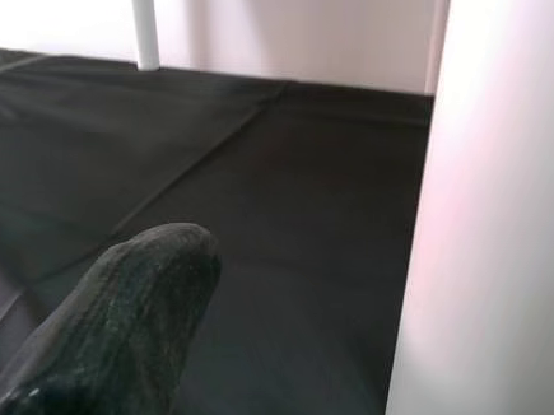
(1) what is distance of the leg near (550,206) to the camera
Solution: 5.4 cm
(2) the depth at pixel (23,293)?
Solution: 27.5 cm
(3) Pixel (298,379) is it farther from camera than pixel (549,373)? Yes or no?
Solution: yes
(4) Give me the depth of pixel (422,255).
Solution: 7.0 cm
